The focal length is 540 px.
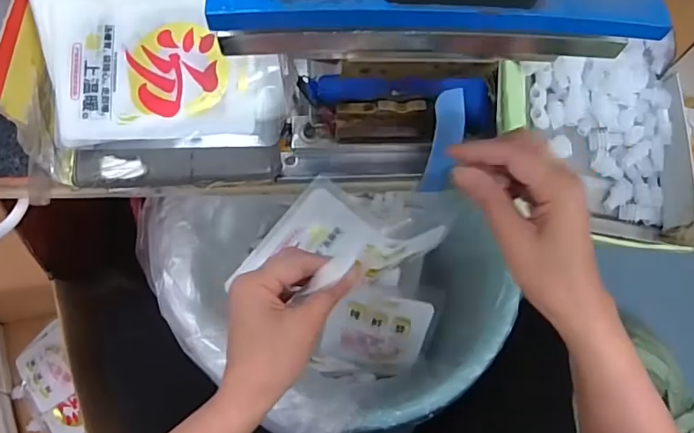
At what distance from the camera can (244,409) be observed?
13.19 inches

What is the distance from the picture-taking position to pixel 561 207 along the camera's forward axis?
0.305 meters

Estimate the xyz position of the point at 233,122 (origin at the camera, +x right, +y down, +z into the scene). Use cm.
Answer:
(-9.1, -7.5, 42.2)

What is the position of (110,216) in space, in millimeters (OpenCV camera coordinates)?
(-351, 5, 752)

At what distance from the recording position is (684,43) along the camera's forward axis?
38.7 centimetres

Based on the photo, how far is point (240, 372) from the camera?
1.119ft

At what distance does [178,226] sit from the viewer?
55.3cm

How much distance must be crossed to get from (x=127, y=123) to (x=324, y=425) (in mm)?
325

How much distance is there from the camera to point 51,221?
0.729 m

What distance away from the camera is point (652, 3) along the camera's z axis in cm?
23.7

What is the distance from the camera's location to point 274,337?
0.343 m

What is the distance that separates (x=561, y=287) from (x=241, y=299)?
20.4cm

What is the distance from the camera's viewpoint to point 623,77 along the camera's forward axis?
16.84 inches

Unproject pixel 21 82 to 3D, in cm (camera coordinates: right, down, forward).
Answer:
(-27.7, -10.8, 38.8)
